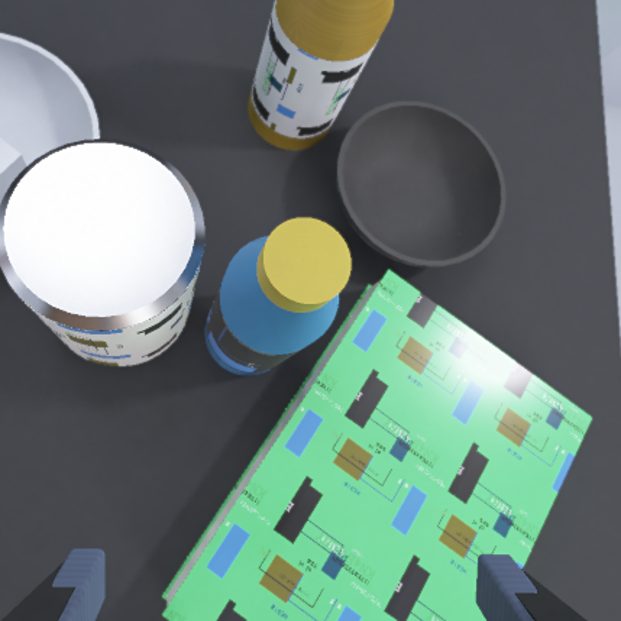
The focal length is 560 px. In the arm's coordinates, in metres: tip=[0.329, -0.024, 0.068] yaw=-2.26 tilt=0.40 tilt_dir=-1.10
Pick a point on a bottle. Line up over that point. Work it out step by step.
Bottle: pixel (277, 296)
Going straight down, the gripper lands at: (241, 524)
Error right in the image ≈ -0.004 m
Error up in the image ≈ 0.084 m
Image right, in the arm's axes = (cos(yaw), sin(yaw)) = (cos(-2.26), sin(-2.26)) = (-0.636, -0.772)
Image up, in the arm's axes = (-sin(yaw), cos(yaw)) = (0.772, -0.636)
Move = error right × image right + error up × image up = -0.004 × (-0.636, -0.772) + 0.084 × (0.772, -0.636) = (0.067, -0.050) m
Goal = tip + move = (0.329, -0.024) + (0.067, -0.050) = (0.396, -0.074) m
Distance to move = √(0.067² + (-0.050)²) = 0.084 m
Lined up before moving (within 0.02 m)? 0.084 ≥ 0.02, so no
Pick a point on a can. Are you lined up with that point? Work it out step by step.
Can: pixel (103, 248)
Going straight down, the gripper lands at: (241, 524)
Error right in the image ≈ -0.063 m
Error up in the image ≈ 0.103 m
Image right, in the arm's axes = (cos(yaw), sin(yaw)) = (cos(-2.26), sin(-2.26)) = (-0.636, -0.772)
Image up, in the arm's axes = (-sin(yaw), cos(yaw)) = (0.772, -0.636)
Move = error right × image right + error up × image up = -0.063 × (-0.636, -0.772) + 0.103 × (0.772, -0.636) = (0.120, -0.017) m
Goal = tip + move = (0.329, -0.024) + (0.120, -0.017) = (0.449, -0.041) m
Distance to move = √(0.120² + (-0.017)²) = 0.121 m
Lined up (within 0.02 m)? 0.121 ≥ 0.02, so no
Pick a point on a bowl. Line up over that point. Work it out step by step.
Bowl: pixel (420, 184)
Going straight down, the gripper lands at: (241, 524)
Error right in the image ≈ 0.112 m
Error up in the image ≈ 0.195 m
Image right, in the arm's axes = (cos(yaw), sin(yaw)) = (cos(-2.26), sin(-2.26)) = (-0.636, -0.772)
Image up, in the arm's axes = (-sin(yaw), cos(yaw)) = (0.772, -0.636)
Move = error right × image right + error up × image up = 0.112 × (-0.636, -0.772) + 0.195 × (0.772, -0.636) = (0.079, -0.210) m
Goal = tip + move = (0.329, -0.024) + (0.079, -0.210) = (0.408, -0.234) m
Distance to move = √(0.079² + (-0.210)²) = 0.224 m
Lined up before moving (within 0.02 m)? 0.224 ≥ 0.02, so no
